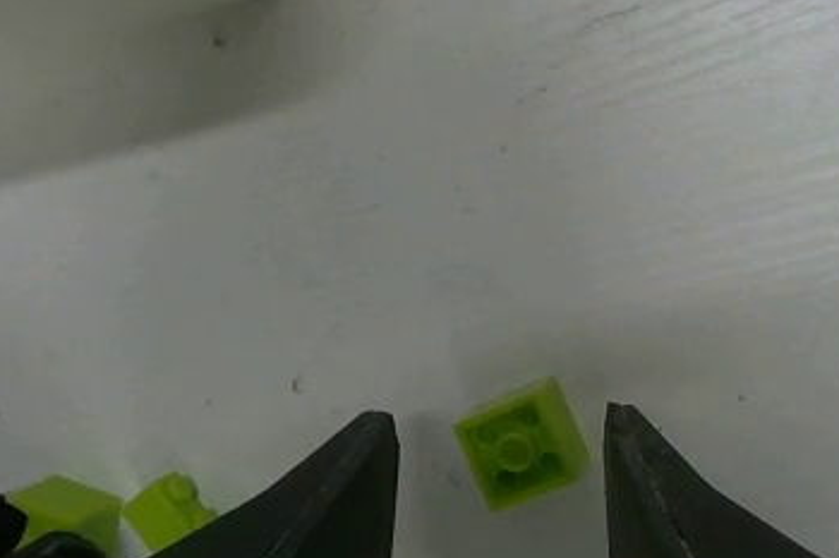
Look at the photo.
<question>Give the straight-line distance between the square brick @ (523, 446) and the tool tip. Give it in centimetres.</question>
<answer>0.6</answer>
